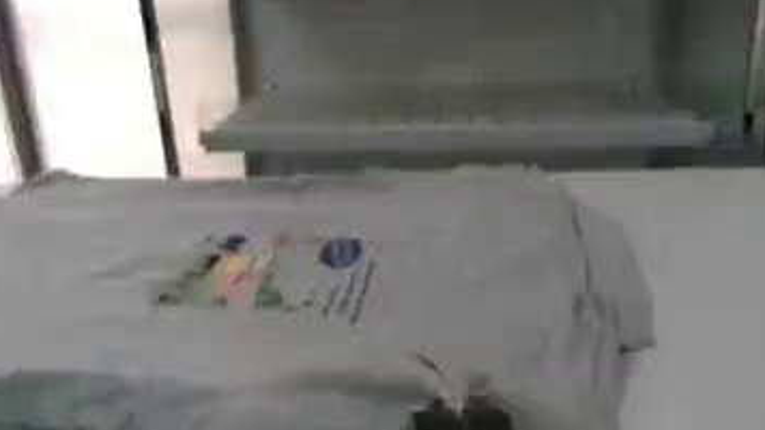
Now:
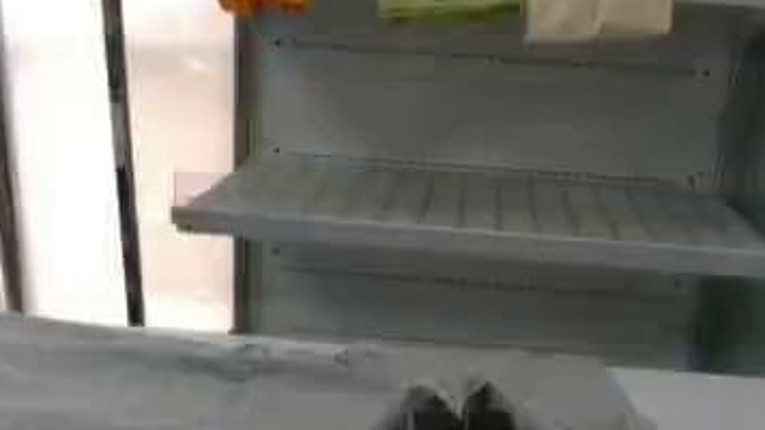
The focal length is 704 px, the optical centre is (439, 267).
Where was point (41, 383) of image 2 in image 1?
[171, 198]
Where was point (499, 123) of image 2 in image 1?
[464, 44]
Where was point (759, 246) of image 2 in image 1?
[682, 117]
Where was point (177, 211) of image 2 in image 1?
[204, 134]
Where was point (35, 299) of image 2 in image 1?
hidden
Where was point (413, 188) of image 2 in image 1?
[396, 103]
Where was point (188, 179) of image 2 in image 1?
[210, 109]
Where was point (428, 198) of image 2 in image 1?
[408, 107]
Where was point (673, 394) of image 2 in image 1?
[582, 176]
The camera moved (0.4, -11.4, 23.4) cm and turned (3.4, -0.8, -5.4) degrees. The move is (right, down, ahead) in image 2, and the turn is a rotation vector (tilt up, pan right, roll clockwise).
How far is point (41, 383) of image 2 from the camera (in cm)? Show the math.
Match in image 1: (171, 198)
Lens distortion: small
Without the rotation = (171, 198) rotated by (-3.4, 0.8, 5.4) degrees = (189, 216)
Shift in y = 216 − 383 = -167 px
Pixels from centre = 216 − 267 = -51 px
Depth = (focal length × move down − pixels from centre × move ahead) / shift = (704 × (-11.4) − (-51) × 23.4) / (-167) = (-8025.6 − (-1193.4)) / (-167) = -6832.2 / (-167) = 40.9 cm
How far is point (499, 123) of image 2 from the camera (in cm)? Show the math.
Match in image 1: (464, 44)
Lens distortion: small
Without the rotation = (464, 44) rotated by (-3.4, 0.8, 5.4) degrees = (492, 93)
Shift in y = 93 − 123 = -30 px
Pixels from centre = 93 − 267 = -174 px
Depth = (focal length × move down − pixels from centre × move ahead) / shift = (704 × (-11.4) − (-174) × 23.4) / (-30) = (-8025.6 − (-4071.6)) / (-30) = -3954 / (-30) = 131.8 cm
